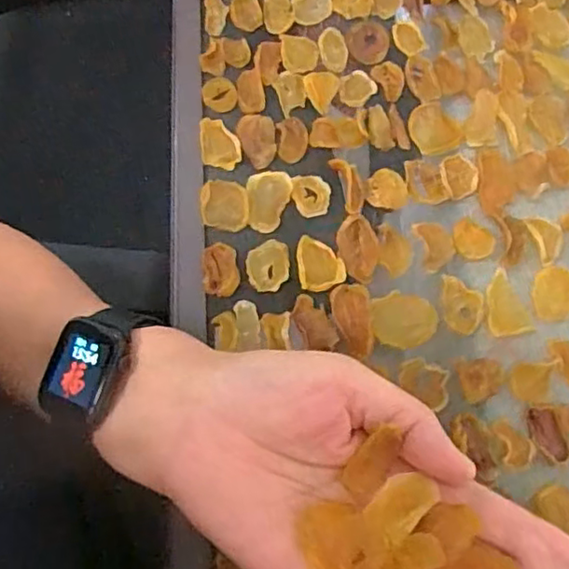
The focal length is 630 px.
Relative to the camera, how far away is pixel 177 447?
0.252 m

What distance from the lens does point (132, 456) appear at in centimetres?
26.1

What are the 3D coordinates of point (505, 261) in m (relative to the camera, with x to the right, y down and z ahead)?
(0.124, -0.014, 0.373)

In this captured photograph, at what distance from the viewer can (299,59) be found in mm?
415

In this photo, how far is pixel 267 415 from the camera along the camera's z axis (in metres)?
0.251

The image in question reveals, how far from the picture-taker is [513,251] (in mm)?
375

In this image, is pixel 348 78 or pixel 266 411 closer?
pixel 266 411

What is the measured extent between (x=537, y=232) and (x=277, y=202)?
15.0 centimetres

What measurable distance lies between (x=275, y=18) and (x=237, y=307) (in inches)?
8.34

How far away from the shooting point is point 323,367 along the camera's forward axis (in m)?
0.260

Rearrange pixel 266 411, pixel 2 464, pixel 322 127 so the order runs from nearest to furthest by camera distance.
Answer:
pixel 266 411 < pixel 2 464 < pixel 322 127

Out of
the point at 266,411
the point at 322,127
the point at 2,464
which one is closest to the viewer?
the point at 266,411

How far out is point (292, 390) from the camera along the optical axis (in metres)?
0.252

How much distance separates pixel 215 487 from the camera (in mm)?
249

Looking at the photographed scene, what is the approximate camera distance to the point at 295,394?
252mm

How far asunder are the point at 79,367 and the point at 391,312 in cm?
17.0

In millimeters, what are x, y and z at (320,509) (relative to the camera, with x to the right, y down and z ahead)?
(13, 84, 254)

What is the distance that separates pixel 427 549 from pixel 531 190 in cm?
23.0

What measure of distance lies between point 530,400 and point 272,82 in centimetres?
24.2

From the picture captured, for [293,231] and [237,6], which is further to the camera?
[237,6]

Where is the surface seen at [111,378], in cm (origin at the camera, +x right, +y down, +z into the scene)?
(-7.4, 3.9, 26.8)

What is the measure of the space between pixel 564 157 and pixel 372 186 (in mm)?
119

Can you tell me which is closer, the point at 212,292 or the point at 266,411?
the point at 266,411
